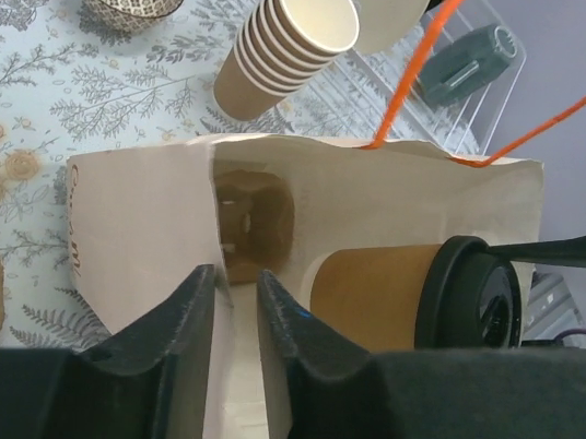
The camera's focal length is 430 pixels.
Question: With the black lid seen at (469, 308) as reference, answer right or left: where is the paper bag seen at (143, 221) in the image?
Answer: left

Question: In the image, is the paper bag seen at (143, 221) up or down from the black lid seen at (469, 308)?
Answer: up

